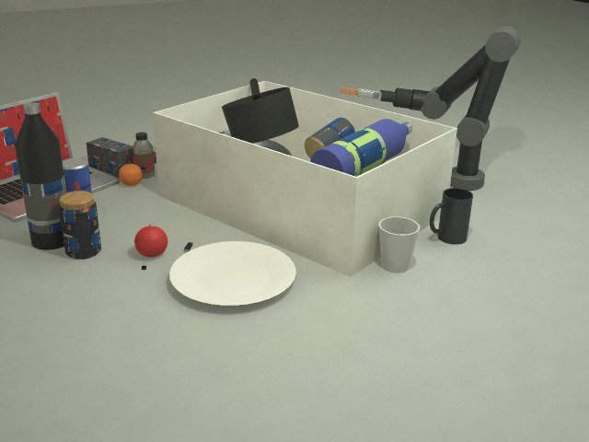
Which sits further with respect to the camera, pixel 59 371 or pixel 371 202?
pixel 371 202

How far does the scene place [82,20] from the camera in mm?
3835

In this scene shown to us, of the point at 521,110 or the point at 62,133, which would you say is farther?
the point at 521,110

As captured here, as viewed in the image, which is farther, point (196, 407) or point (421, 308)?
point (421, 308)

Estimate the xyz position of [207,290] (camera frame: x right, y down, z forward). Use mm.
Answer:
(-171, 136, 1366)

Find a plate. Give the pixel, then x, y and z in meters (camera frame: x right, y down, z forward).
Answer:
[232, 273], at (-0.127, 0.107, 1.428)

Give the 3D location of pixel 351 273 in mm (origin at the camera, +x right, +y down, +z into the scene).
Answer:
(116, 106, 1426)

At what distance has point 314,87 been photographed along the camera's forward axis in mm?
2714

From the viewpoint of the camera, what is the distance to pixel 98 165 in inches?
74.80

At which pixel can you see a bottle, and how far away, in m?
[40,179], 1.437 m

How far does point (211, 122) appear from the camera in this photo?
1832 millimetres

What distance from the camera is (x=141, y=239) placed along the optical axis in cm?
145.3

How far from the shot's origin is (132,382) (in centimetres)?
112.2

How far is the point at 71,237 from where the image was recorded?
1.447 m

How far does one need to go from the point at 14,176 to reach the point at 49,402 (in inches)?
36.02

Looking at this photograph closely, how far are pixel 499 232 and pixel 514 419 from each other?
0.641 m

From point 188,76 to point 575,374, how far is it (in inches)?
81.13

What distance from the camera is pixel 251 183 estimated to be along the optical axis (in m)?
1.531

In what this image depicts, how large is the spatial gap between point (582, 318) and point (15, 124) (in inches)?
55.99
